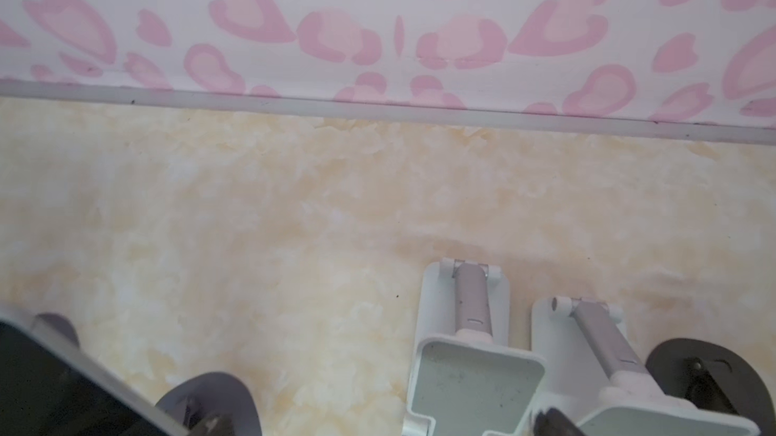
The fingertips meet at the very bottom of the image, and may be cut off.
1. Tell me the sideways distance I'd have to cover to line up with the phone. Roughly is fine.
132 mm to the left
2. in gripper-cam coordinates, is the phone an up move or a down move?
down
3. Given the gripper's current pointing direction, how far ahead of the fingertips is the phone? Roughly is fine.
about 19 mm
